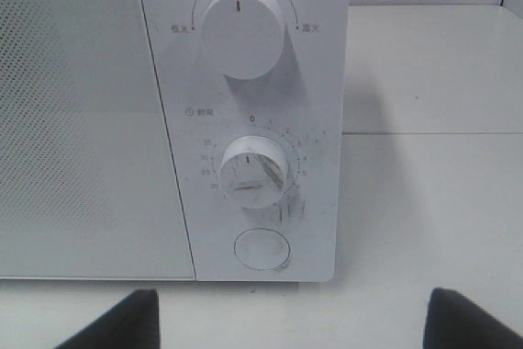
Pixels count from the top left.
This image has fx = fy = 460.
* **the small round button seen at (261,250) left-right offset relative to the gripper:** left: 1.7 centimeters
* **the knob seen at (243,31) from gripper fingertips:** 13.3 centimeters
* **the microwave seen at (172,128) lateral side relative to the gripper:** left
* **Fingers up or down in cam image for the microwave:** up
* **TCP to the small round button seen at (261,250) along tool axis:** 16.1 centimeters
